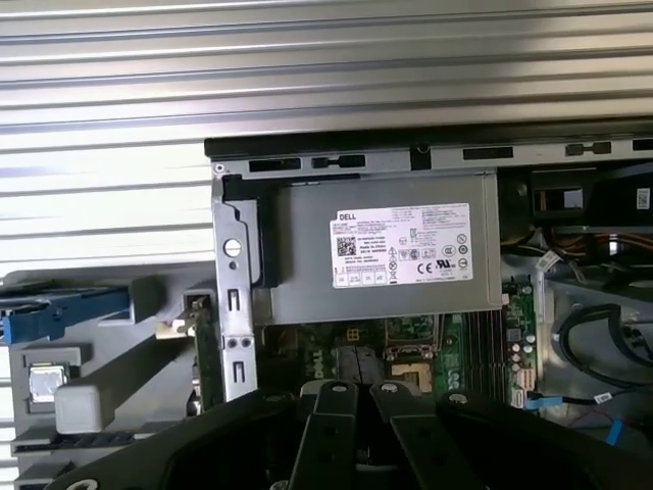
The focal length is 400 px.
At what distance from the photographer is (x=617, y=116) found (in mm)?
374

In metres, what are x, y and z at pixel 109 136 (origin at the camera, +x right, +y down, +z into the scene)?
(-0.203, -0.106, 0.373)

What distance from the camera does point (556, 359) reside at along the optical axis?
383mm

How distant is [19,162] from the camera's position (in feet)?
1.227

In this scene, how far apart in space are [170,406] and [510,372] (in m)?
0.317

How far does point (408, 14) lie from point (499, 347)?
31.6cm

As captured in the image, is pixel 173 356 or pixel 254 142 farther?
pixel 173 356

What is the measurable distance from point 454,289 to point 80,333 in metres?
0.340

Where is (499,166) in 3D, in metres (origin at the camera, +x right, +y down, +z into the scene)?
(0.092, -0.044, 0.215)

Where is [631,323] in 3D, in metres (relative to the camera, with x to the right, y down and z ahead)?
(0.288, 0.070, 0.378)

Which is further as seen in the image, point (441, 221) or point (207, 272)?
point (207, 272)

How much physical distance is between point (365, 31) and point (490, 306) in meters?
0.281

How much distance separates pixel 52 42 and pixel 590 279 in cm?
51.5

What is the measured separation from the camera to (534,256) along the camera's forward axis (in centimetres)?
35.8

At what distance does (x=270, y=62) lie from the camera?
14.60 inches

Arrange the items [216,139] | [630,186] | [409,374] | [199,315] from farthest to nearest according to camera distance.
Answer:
[409,374] > [199,315] > [630,186] > [216,139]

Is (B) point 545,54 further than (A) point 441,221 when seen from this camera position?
Yes

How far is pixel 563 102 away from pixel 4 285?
1.790 ft

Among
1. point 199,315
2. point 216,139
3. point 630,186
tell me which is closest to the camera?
point 216,139

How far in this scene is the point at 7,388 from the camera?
383 millimetres

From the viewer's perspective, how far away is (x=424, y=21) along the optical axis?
37.0cm

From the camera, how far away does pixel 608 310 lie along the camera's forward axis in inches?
14.37

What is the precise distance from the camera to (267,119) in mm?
373
